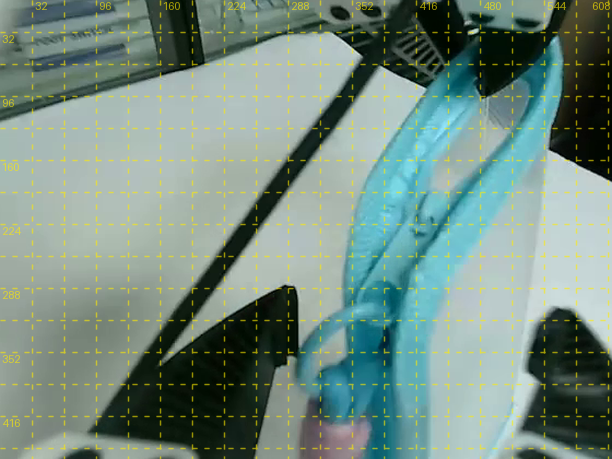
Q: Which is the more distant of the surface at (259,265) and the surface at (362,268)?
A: the surface at (259,265)
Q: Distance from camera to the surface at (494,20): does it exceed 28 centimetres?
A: no
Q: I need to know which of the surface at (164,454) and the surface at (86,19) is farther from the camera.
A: the surface at (86,19)
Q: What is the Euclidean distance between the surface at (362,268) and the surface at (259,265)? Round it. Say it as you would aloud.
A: twenty-three centimetres
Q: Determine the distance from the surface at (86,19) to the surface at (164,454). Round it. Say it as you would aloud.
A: seventy-four centimetres
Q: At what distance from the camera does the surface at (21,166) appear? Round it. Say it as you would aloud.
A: forty-four centimetres
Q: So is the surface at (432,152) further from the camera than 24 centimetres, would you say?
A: no
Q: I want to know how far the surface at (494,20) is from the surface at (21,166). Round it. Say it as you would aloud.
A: forty-four centimetres
